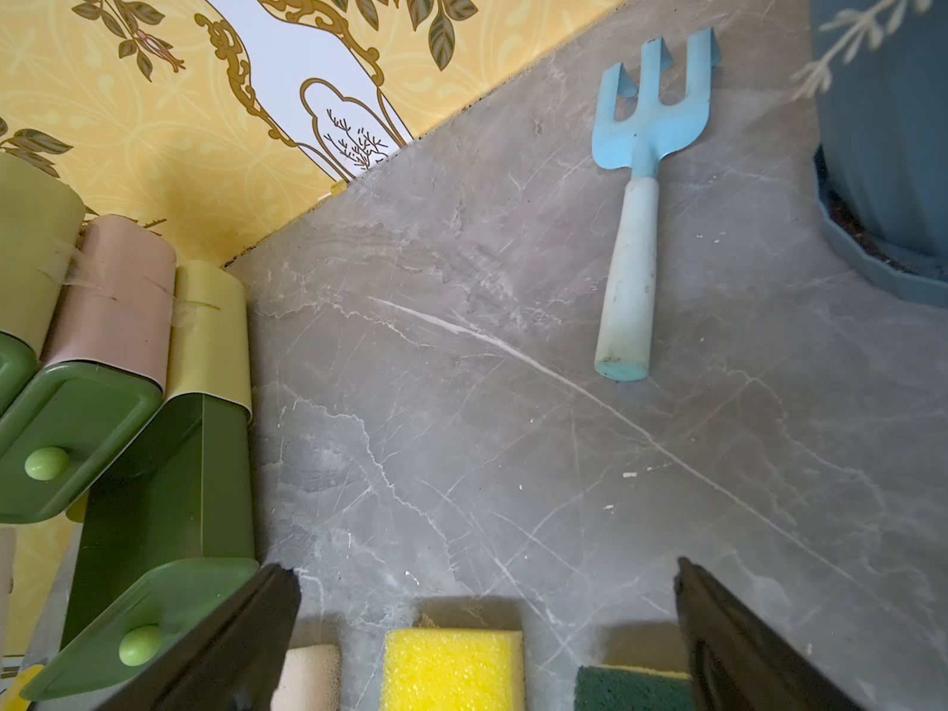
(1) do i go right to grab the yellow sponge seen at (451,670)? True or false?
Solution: False.
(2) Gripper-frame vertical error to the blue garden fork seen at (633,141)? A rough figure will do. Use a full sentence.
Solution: The TCP, moving up or down in the gripper's own frame to center on the blue garden fork seen at (633,141), needs to go 4 in up.
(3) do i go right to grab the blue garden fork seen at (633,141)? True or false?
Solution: True.
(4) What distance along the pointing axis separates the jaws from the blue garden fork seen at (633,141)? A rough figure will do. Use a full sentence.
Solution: The gripper's remaining advance to be level with the blue garden fork seen at (633,141) is 8 in.
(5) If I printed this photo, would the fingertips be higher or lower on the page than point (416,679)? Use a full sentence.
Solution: The fingertips are higher in the photo.
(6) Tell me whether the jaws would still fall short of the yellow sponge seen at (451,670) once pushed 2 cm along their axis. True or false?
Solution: True.
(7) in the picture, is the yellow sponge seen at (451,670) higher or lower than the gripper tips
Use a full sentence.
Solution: In the picture, the yellow sponge seen at (451,670) appears lower than the gripper tips.
